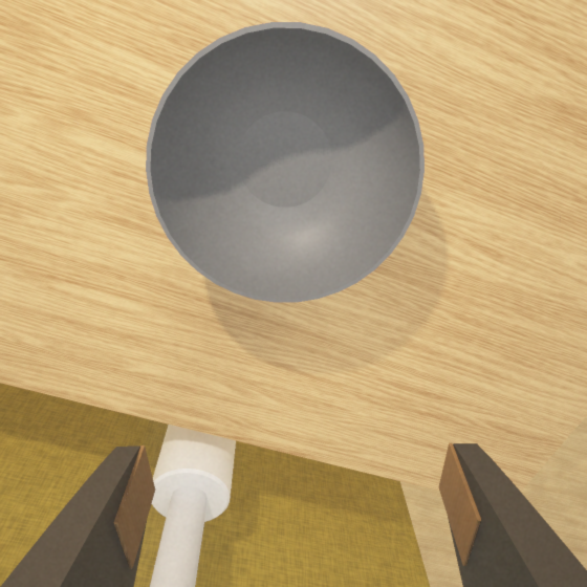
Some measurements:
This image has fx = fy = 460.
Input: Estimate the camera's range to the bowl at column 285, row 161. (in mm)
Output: 361 millimeters
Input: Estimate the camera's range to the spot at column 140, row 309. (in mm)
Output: 423 millimeters
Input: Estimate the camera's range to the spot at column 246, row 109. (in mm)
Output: 340 millimeters
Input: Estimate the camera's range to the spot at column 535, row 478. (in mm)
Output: 1509 millimeters
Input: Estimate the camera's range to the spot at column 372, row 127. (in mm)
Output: 333 millimeters
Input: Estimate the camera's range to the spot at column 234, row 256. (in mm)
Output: 363 millimeters
